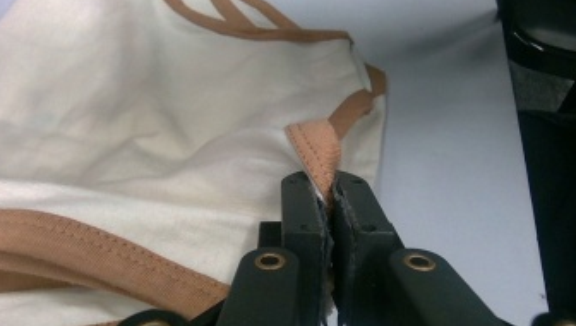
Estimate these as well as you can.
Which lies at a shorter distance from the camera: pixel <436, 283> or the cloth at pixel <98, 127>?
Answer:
pixel <436, 283>
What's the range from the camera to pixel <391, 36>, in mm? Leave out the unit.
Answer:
235
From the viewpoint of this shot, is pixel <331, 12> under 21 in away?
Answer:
yes
